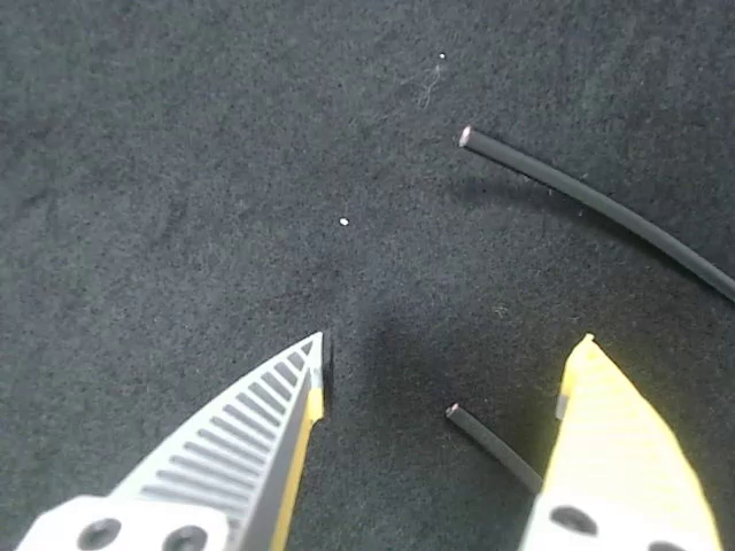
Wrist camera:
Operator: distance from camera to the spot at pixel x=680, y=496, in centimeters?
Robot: Depth: 7.8 cm.
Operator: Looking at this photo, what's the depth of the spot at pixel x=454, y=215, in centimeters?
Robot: Depth: 14.3 cm.
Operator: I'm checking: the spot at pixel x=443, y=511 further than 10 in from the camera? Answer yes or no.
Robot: no
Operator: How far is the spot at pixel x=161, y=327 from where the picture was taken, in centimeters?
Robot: Depth: 14.5 cm.
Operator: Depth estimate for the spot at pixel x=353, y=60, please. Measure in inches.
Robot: Close to 5.5 in.
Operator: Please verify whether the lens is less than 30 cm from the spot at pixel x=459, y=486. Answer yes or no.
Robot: yes
